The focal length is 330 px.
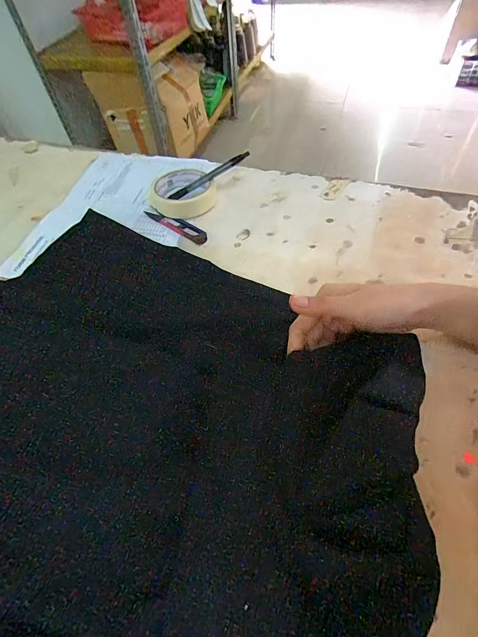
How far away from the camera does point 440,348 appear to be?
12.93 inches

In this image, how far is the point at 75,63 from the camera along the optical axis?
1.278 meters

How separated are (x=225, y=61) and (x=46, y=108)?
1.201m

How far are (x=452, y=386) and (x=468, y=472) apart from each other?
0.244ft

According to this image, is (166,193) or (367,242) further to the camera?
(166,193)

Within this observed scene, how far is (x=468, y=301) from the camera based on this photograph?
0.280 meters

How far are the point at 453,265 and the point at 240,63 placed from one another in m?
2.518

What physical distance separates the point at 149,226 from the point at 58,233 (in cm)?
12.6

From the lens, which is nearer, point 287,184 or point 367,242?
point 367,242

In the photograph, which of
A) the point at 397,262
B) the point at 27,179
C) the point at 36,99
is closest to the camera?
the point at 397,262

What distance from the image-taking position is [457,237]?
0.404 m

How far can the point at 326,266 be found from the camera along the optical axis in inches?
15.54

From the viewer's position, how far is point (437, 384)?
31.0 cm

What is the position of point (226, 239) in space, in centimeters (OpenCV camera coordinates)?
(-1.6, -10.5, 43.8)

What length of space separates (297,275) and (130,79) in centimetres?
136.4

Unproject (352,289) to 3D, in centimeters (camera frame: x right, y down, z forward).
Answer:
(9.6, -2.4, 27.9)

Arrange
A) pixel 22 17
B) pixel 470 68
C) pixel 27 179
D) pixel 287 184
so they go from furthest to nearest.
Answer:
pixel 470 68, pixel 22 17, pixel 27 179, pixel 287 184

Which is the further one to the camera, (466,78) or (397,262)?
(466,78)

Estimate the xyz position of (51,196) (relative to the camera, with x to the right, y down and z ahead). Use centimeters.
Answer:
(-30.3, -19.7, 53.3)

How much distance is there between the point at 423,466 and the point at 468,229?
0.302m

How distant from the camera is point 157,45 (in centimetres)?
133.0

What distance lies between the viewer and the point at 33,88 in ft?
4.409

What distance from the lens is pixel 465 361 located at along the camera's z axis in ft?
1.049
